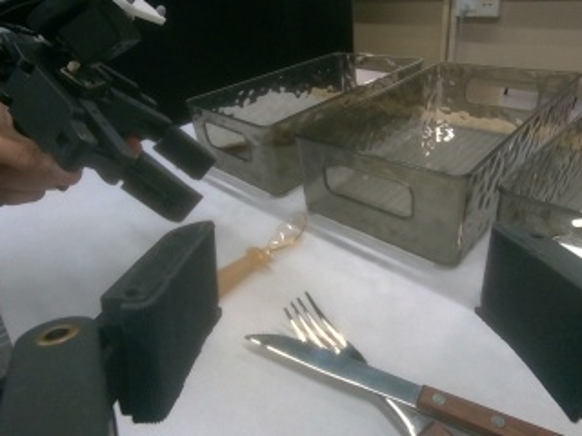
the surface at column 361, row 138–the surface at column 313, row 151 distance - 9.9cm
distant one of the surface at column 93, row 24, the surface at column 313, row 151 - The surface at column 313, row 151
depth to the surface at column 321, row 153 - 31.7cm
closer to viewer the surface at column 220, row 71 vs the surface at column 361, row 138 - The surface at column 361, row 138
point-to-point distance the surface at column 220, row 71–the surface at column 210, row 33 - 10.9cm
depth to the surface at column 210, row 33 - 114.6cm
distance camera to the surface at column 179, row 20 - 107.6cm
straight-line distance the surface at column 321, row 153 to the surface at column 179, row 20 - 95.3cm
